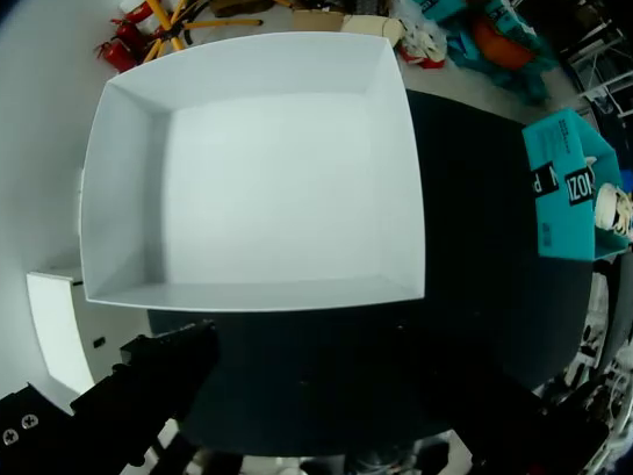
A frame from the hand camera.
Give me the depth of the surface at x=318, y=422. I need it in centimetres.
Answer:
Around 34.4 cm.
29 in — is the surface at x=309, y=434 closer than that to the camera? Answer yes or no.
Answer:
Yes.
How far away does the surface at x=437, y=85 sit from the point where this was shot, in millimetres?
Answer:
Around 1153 mm.
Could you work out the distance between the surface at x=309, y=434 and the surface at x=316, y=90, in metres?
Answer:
Around 0.593 m.
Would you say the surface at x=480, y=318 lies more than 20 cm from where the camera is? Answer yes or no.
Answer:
Yes.
